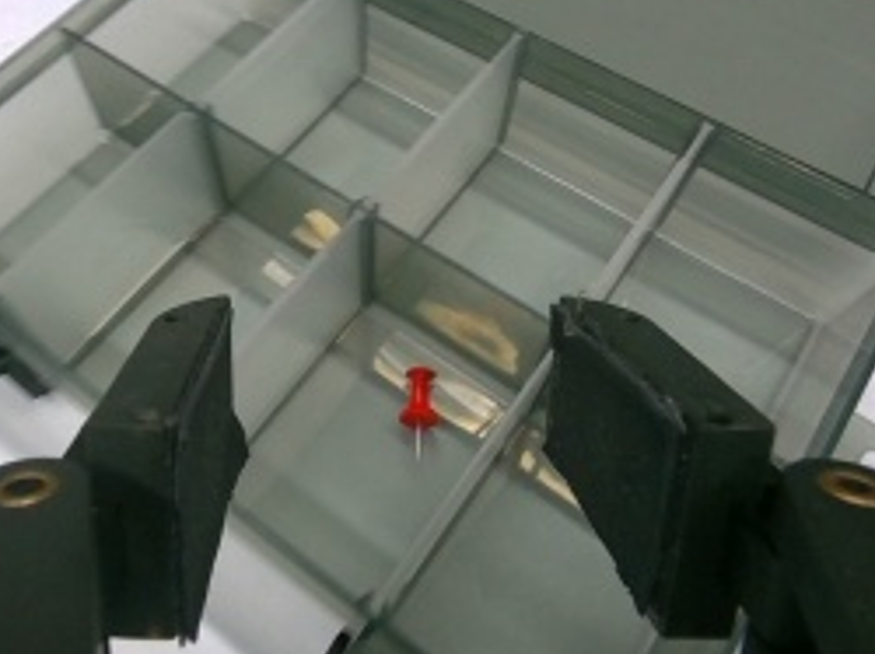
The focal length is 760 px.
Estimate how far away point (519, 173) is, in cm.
21.1
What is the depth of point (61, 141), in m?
0.211
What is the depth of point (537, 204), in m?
0.206
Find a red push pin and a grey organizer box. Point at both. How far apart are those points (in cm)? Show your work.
Red push pin: at (418, 417), depth ~ 17.6 cm
Grey organizer box: at (659, 138), depth ~ 18.0 cm
Difference across the image ~ 8.8 cm
Depth difference = 18.0 - 17.6 = 0.4 cm
Distance = sqrt(difference across the image**2 + depth difference**2) = sqrt(8.8**2 + 0.4**2) = 8.8 cm
